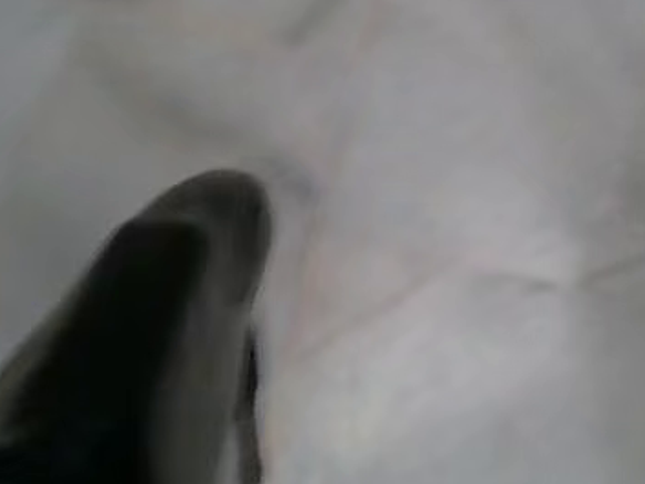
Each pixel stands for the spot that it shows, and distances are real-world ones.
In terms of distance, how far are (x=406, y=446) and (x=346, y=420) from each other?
0.059 meters

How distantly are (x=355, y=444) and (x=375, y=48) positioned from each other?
1.158 feet

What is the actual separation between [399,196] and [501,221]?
95 mm

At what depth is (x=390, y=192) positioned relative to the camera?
0.657 metres

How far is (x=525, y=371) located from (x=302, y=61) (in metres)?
0.343

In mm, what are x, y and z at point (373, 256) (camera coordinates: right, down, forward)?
(47, 12, 663)

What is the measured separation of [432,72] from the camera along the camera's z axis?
2.113ft

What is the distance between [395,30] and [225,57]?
0.497 feet

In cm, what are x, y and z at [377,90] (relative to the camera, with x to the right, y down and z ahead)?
(4.9, -13.5, 64.6)

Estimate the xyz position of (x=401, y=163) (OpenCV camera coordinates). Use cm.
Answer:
(7.1, -7.1, 65.3)

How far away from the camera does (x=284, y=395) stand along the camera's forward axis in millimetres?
675

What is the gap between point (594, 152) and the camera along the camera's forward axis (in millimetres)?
651

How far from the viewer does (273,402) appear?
67.6 centimetres

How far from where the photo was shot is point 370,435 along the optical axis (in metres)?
0.676

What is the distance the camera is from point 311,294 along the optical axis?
26.25 inches

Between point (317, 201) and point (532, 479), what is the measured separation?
320 mm

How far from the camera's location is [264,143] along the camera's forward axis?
65.3 centimetres

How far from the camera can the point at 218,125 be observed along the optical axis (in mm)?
652
